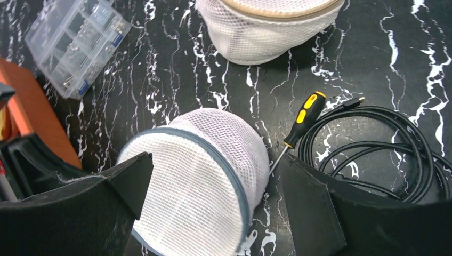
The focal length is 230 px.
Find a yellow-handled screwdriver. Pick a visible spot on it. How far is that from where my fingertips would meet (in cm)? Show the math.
Where the fingertips would meet: at (214, 157), depth ≈ 14.9 cm
Yellow-handled screwdriver: at (309, 111), depth ≈ 30.7 cm
Ahead = object depth - fingertip depth = 30.7 - 14.9 = 15.8 cm
Right of the fingertips ≈ 11.9 cm
Down from the fingertips ≈ -4.2 cm
Total distance = sqrt(ahead^2 + right^2 + down^2) = sqrt(15.8^2 + 11.9^2 + (-4.2)^2) = 20.2 cm
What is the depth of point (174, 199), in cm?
23.7
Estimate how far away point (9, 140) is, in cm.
20.9
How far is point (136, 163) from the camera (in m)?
0.124
